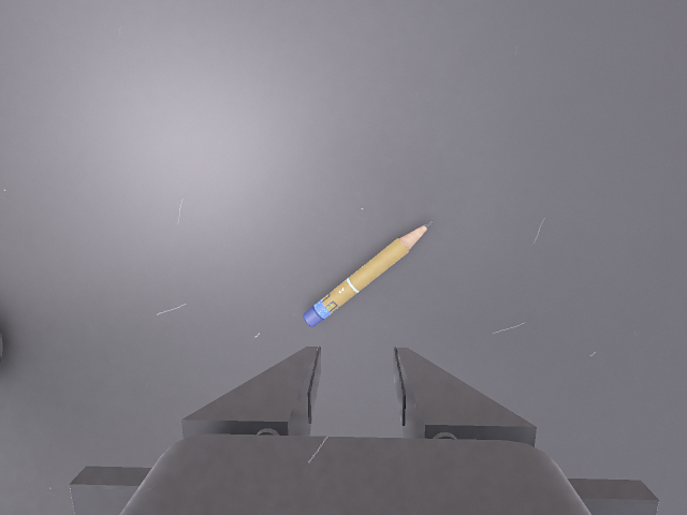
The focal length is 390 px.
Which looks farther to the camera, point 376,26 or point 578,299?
point 578,299

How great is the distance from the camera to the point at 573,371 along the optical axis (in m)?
0.268

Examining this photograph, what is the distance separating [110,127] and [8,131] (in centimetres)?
6.4

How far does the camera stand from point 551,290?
0.837ft

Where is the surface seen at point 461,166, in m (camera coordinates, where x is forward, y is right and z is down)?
(0.238, 0.072, -0.056)

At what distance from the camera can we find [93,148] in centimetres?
24.2

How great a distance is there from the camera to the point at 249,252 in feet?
0.835

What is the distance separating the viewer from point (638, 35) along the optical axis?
0.219 metres

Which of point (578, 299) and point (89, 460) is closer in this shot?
point (578, 299)

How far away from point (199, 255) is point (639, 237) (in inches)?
11.12

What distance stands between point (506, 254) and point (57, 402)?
1.096 feet

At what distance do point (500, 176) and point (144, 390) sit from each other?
0.284m

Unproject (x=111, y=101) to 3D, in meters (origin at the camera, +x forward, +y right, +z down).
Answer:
(0.235, -0.140, -0.094)

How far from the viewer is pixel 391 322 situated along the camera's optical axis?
26.3 cm

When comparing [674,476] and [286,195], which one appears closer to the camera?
[286,195]

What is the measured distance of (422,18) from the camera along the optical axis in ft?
0.722

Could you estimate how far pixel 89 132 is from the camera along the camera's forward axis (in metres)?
0.239
